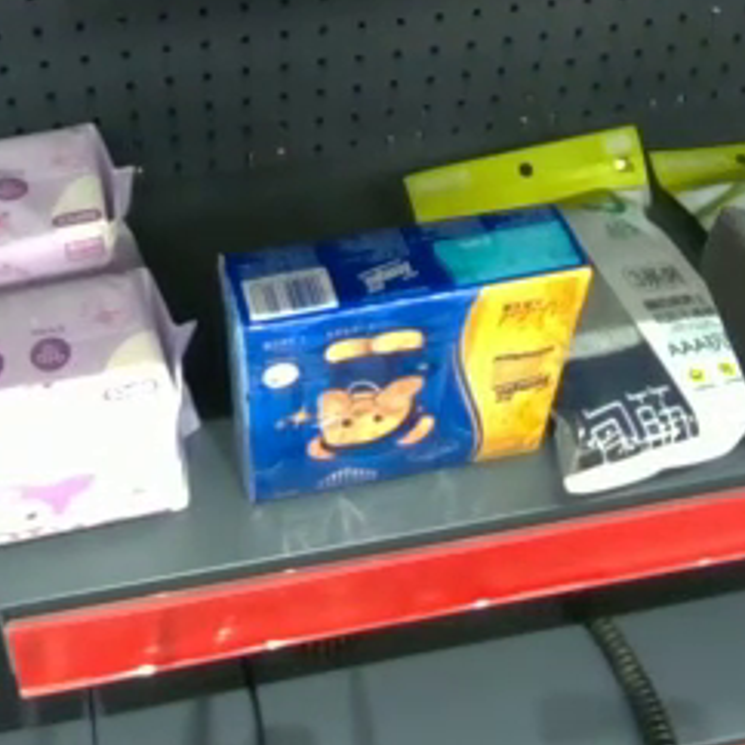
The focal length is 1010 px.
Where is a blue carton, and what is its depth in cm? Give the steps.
Pixel: (404, 355)
Edges: (234, 379), (581, 326)
Size in the image = sqrt((581 - 234)**2 + (379 - 326)**2) = 351 px
Physical size ~ 16.6 cm
Distance from the camera = focal length * physical size / size in the image = 1010 * 16.6 / 351 = 47.8 cm
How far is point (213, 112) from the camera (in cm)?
68.8
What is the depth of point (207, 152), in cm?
70.6
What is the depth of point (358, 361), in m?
0.458
